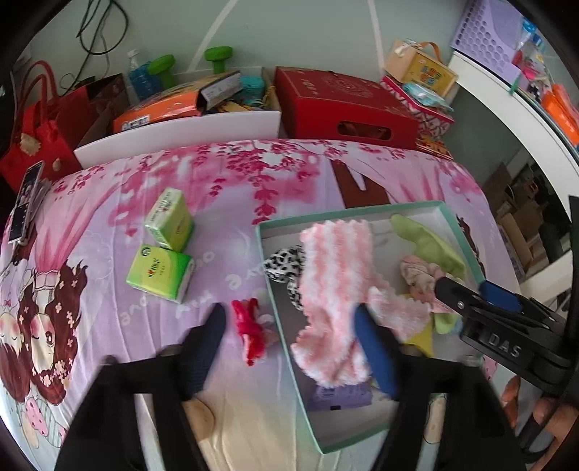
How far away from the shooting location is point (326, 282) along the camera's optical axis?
0.545ft

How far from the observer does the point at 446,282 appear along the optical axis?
0.470ft

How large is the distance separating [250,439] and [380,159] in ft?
1.447

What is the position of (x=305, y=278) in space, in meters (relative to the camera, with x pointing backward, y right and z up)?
(-0.171, 0.013, -0.023)

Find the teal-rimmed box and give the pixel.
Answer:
(277, 308)

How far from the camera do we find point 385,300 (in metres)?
0.157

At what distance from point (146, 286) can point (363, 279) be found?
0.651ft

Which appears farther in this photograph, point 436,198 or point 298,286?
point 436,198

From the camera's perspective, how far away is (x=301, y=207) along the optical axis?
278mm

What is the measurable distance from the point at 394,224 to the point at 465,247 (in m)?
0.130

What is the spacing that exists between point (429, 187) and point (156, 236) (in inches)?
16.94

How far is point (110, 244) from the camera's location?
212mm

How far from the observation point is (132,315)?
0.183 m

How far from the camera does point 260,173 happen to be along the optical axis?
0.295 meters

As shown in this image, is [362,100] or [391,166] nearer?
[391,166]

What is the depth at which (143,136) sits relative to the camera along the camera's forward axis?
0.284 meters

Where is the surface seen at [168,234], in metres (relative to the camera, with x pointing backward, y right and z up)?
(-0.189, -0.114, 0.014)

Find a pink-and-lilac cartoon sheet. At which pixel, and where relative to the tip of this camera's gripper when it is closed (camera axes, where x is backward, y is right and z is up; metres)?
[232,181], offset (-0.151, -0.075, 0.125)

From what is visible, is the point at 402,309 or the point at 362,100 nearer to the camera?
the point at 402,309
